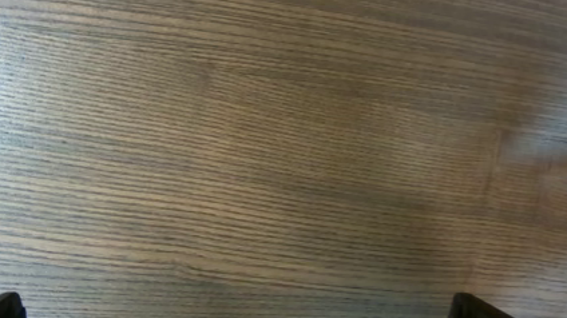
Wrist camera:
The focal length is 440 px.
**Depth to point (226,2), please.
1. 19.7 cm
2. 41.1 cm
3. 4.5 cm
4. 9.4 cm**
1. 19.7 cm

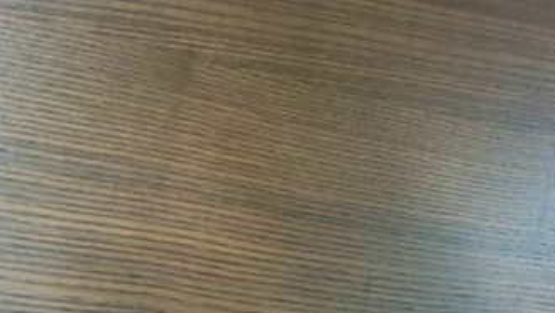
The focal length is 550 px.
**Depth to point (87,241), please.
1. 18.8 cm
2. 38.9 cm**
1. 18.8 cm

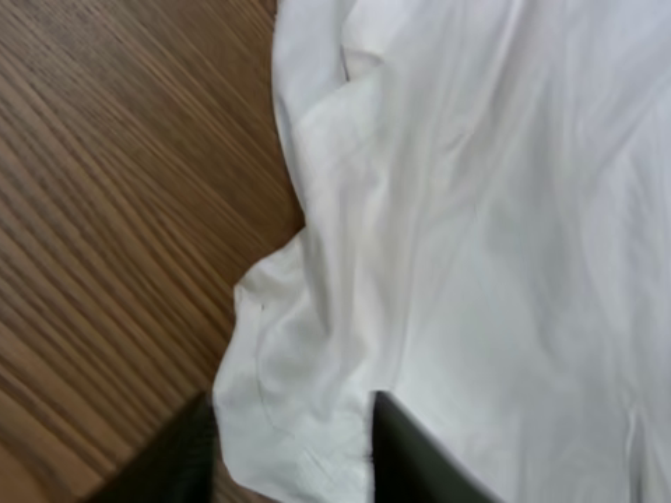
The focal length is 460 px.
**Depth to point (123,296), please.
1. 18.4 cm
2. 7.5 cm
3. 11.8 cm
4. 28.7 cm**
1. 18.4 cm

